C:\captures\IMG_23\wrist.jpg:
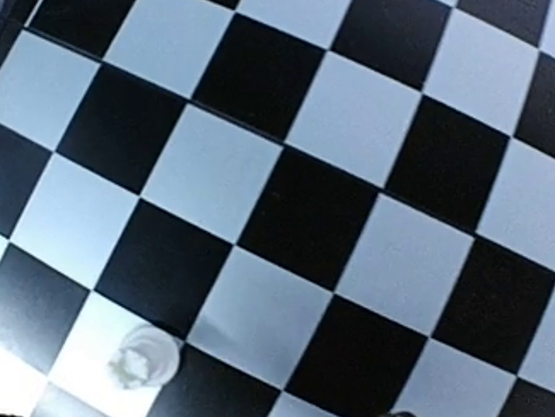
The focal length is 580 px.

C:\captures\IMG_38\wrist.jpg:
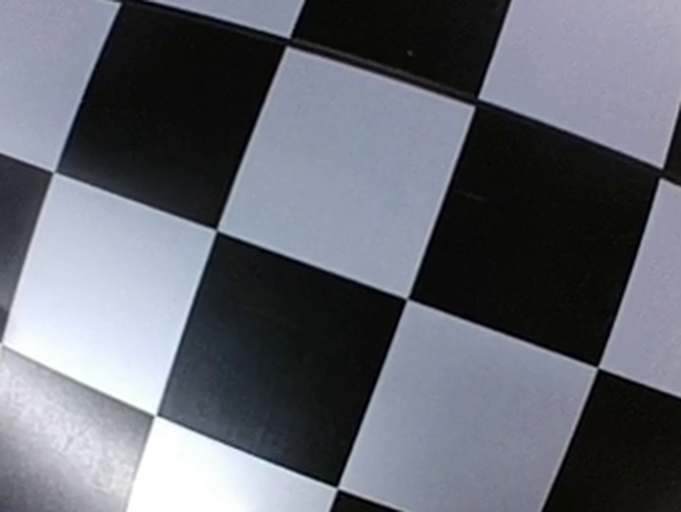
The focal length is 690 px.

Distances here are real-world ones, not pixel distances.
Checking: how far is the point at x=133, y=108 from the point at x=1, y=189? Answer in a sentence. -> The estimated distance from the point at x=1, y=189 to the point at x=133, y=108 is 3cm.
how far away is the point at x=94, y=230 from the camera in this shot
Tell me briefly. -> The camera depth at the point at x=94, y=230 is 11cm.
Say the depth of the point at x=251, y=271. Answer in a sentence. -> From the viewpoint of this photo, the point at x=251, y=271 is 11cm away.
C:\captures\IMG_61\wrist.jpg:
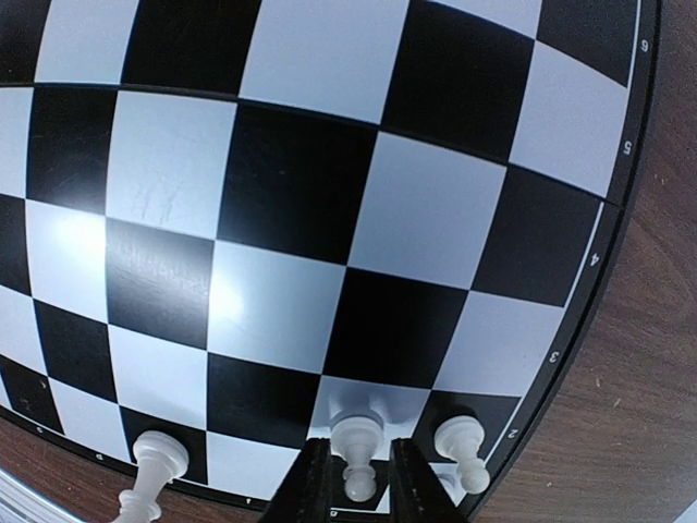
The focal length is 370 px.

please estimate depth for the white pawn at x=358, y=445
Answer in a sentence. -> The camera sees the white pawn at x=358, y=445 at a depth of 9cm.
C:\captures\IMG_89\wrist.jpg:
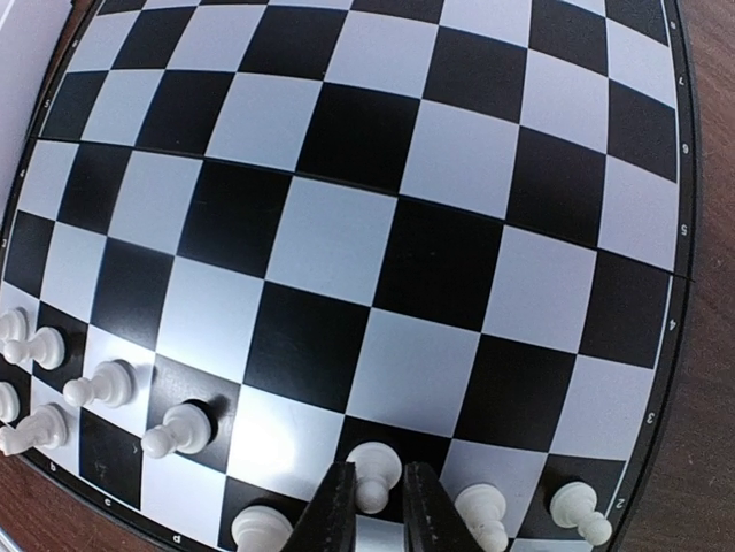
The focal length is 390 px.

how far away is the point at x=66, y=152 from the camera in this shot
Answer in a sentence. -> The distance between the lens and the point at x=66, y=152 is 12cm.
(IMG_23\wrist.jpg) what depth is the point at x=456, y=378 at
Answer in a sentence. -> The photo places the point at x=456, y=378 at a depth of 16cm.
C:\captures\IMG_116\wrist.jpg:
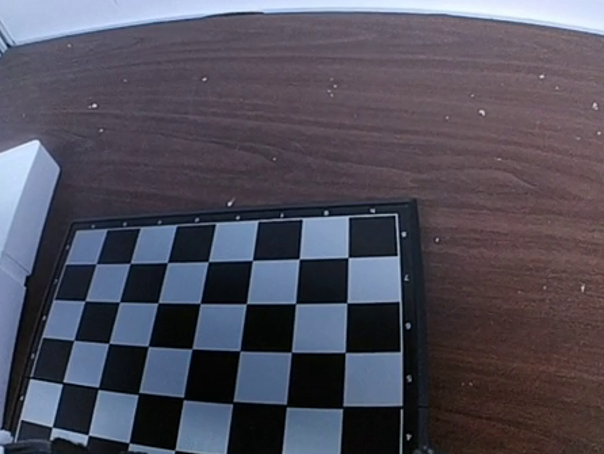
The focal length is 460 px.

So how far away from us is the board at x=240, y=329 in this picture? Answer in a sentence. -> In this image, the depth of the board at x=240, y=329 is roughly 28cm.
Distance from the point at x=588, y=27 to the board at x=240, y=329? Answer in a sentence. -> From the board at x=240, y=329 to the point at x=588, y=27 it is 49cm.
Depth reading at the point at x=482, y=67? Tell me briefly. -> The camera is separated from the point at x=482, y=67 by 40cm.
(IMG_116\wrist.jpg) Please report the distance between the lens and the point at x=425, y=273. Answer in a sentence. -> The camera sees the point at x=425, y=273 at a depth of 29cm.
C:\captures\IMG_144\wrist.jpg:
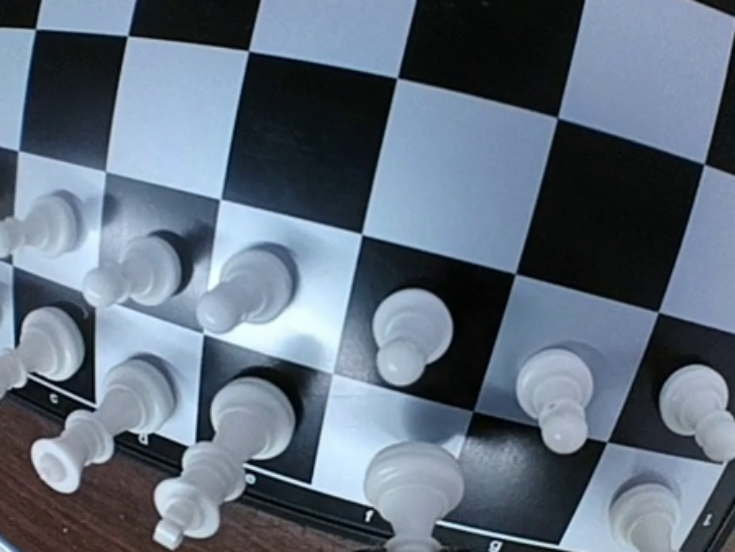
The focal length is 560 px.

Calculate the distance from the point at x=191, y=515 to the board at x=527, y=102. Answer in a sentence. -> Measured point to point, the point at x=191, y=515 and the board at x=527, y=102 are 10cm apart.
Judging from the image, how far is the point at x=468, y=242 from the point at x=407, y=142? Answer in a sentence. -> The point at x=407, y=142 lies at a distance from the point at x=468, y=242 of about 2cm.
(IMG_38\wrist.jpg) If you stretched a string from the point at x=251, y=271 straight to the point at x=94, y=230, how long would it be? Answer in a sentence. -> Taking depth into account, the point at x=251, y=271 and the point at x=94, y=230 are 3cm apart.
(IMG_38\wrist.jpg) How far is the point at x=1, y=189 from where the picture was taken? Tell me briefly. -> The camera is separated from the point at x=1, y=189 by 11cm.
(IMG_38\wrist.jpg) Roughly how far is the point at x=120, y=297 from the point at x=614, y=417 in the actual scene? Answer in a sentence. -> Taking depth into account, the point at x=120, y=297 and the point at x=614, y=417 are 8cm apart.
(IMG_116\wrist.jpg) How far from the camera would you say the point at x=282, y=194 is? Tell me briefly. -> Measured from the camera, the point at x=282, y=194 is 35cm away.
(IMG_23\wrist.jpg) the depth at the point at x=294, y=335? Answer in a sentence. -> Looking through the camera, the point at x=294, y=335 is about 16cm away.
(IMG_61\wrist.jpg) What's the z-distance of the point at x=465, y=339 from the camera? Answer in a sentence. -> The range from the camera to the point at x=465, y=339 is 9cm.
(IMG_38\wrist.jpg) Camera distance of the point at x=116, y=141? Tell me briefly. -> The camera depth at the point at x=116, y=141 is 11cm.
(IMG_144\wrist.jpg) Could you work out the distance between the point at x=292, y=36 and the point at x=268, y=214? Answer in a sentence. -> The distance of the point at x=292, y=36 from the point at x=268, y=214 is about 4cm.
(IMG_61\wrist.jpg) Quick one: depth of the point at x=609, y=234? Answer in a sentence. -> Along the camera's viewing axis, the point at x=609, y=234 is 9cm out.
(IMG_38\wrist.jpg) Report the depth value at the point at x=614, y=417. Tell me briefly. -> From the lens, the point at x=614, y=417 is about 10cm away.
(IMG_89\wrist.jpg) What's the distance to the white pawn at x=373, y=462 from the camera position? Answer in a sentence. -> In camera coordinates, the white pawn at x=373, y=462 has a depth of 10cm.
